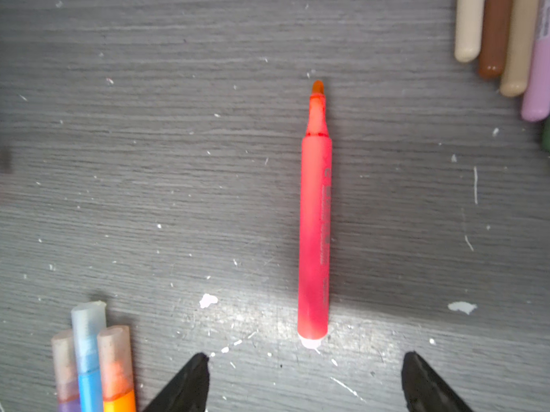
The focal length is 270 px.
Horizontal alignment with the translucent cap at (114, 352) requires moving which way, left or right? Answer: Left.
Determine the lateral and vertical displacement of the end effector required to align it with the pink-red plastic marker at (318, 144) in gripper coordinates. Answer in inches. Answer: Right: 0.1 inches; up: 2.3 inches.
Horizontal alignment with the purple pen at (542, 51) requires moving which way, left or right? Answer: Right.
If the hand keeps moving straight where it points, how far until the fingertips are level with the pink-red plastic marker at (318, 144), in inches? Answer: Around 2.5 inches.
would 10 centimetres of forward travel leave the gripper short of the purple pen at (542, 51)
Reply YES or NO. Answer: NO.
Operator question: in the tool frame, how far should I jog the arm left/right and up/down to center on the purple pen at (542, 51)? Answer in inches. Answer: Right: 3.7 inches; up: 3.7 inches.
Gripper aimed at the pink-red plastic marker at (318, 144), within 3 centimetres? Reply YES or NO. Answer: NO.
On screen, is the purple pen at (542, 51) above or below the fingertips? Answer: Above.
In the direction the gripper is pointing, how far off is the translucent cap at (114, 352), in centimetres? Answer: Around 4.2 centimetres.
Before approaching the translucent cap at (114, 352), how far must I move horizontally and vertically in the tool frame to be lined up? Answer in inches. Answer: Left: 4.5 inches; down: 2.0 inches.
